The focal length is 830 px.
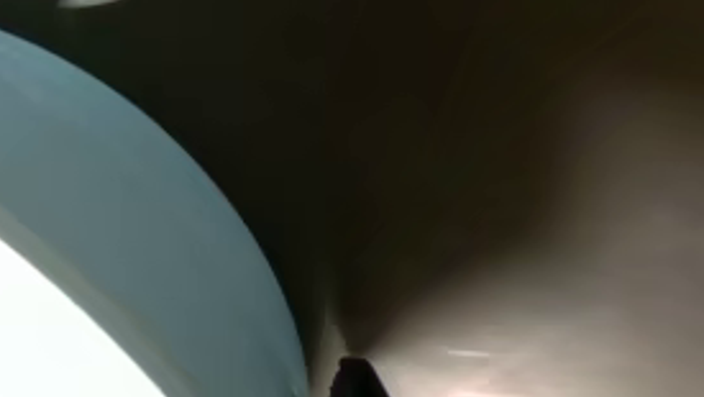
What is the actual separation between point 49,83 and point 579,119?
0.060 metres

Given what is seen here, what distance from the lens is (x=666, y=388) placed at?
103 mm

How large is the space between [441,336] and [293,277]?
0.019 meters

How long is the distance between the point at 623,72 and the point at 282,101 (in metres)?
0.037

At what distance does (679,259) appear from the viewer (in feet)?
0.314

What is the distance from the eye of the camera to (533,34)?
8.7cm

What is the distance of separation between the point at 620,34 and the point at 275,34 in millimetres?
37

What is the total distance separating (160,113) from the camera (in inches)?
3.78

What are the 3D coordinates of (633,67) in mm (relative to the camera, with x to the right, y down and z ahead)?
(29, -14, 88)

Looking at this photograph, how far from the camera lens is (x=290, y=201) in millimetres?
99

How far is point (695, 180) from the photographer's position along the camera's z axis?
92mm

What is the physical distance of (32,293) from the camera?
0.107m

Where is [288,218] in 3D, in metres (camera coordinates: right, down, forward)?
(-0.008, 0.002, 0.100)

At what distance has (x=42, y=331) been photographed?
0.110 m

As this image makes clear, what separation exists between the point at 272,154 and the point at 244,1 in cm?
1.8

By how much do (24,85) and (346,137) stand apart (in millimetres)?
37

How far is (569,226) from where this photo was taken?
0.096m

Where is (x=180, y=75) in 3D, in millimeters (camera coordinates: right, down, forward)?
(-20, -14, 94)
